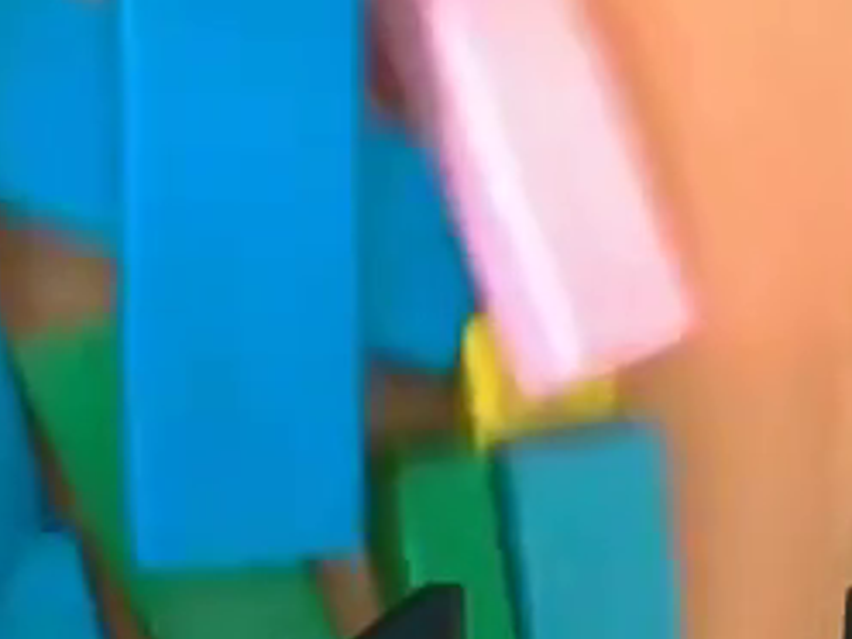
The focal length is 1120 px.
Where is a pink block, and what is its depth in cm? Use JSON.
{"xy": [510, 91], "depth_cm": 13.5}
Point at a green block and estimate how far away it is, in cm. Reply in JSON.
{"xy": [245, 637], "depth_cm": 12.8}
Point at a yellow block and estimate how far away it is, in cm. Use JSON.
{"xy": [503, 413], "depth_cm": 14.6}
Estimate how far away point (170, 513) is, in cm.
11.7
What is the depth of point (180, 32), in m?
0.111
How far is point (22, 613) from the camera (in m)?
0.108
